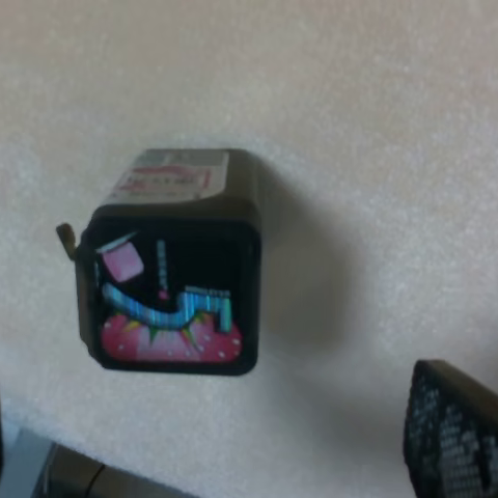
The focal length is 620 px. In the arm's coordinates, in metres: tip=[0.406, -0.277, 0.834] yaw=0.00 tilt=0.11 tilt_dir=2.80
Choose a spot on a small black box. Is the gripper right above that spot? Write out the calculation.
Small black box: at (168, 302)
Going straight down, the gripper lands at: (210, 337)
Offset right in the picture: about -0.010 m
Offset up in the picture: about 0.009 m
Picture right, in the arm's axes = (cos(yaw), sin(yaw)) = (cos(0.00), sin(0.00)) = (1.000, 0.000)
Picture up, in the arm's axes = (-sin(yaw), cos(yaw)) = (0.000, 1.000)
Move = offset right * picture right + offset up * picture up = -0.010 * (1.000, 0.000) + 0.009 * (0.000, 1.000) = (-0.010, 0.009) m
New position = tip + move = (0.406, -0.277) + (-0.010, 0.009) = (0.396, -0.268) m
Distance to move = sqrt((-0.010)^2 + 0.009^2) = 0.013 m
Lined up (within 0.02 m)? 0.013 < 0.02, so yes
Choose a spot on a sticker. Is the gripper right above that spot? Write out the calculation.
Sticker: at (164, 176)
Going straight down, the gripper lands at: (210, 337)
Offset right in the picture: about -0.015 m
Offset up in the picture: about 0.030 m
Picture right, in the arm's axes = (cos(yaw), sin(yaw)) = (cos(0.00), sin(0.00)) = (1.000, 0.000)
Picture up, in the arm's axes = (-sin(yaw), cos(yaw)) = (0.000, 1.000)
Move = offset right * picture right + offset up * picture up = -0.015 * (1.000, 0.000) + 0.030 * (0.000, 1.000) = (-0.015, 0.030) m
New position = tip + move = (0.406, -0.277) + (-0.015, 0.030) = (0.391, -0.247) m
Distance to move = sqrt((-0.015)^2 + 0.030^2) = 0.034 m
Lined up (within 0.02 m)? 0.034 >= 0.02, so no
